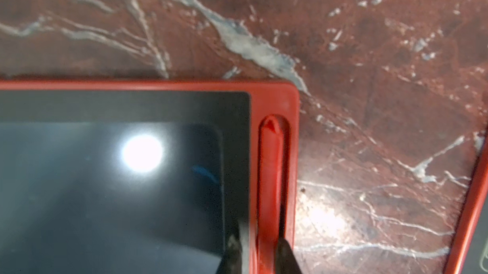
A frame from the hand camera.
To grab the red-framed writing tablet at (41,212), do I steer left or right?
left

How far apart sideways are the gripper tips and the red stylus at (270,191), and in what direction? Give it in cm.
right by 0.5 centimetres

The red-framed writing tablet at (41,212) relative to the end effector axis, up/down, as seen from the wrist camera? Give it in cm.
up by 1.7 centimetres

gripper cam: up or down to line up with the red stylus at (270,191)?
up

